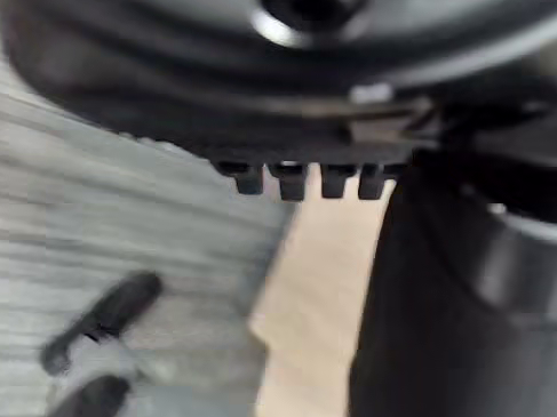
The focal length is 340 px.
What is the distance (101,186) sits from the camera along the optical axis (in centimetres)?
57.8

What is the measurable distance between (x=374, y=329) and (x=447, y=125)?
40mm

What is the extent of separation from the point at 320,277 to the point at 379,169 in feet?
2.080

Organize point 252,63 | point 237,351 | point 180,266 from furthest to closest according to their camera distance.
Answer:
point 237,351
point 180,266
point 252,63

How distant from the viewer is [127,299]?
597mm

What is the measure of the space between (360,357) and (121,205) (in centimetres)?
59.3

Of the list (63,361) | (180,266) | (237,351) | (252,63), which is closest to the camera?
(252,63)

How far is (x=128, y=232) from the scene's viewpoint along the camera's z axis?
1.993ft

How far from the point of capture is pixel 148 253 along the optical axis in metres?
0.629

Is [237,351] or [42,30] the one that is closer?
[42,30]

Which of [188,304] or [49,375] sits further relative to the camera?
[188,304]

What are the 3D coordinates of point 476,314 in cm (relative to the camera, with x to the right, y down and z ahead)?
(2.9, 1.6, 4.7)

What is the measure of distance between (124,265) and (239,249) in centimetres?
21.2

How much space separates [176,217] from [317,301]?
0.320 metres

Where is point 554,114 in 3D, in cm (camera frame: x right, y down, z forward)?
(4.2, -1.4, 4.7)

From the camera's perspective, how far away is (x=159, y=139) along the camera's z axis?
65mm

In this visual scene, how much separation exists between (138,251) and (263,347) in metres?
0.359

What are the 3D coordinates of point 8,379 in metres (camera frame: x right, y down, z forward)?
(-0.391, 0.251, 0.547)

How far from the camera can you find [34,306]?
0.553 m

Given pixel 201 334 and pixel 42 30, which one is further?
pixel 201 334

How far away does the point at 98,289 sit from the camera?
0.595 m

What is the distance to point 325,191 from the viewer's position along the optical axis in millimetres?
120

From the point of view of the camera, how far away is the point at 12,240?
20.71 inches
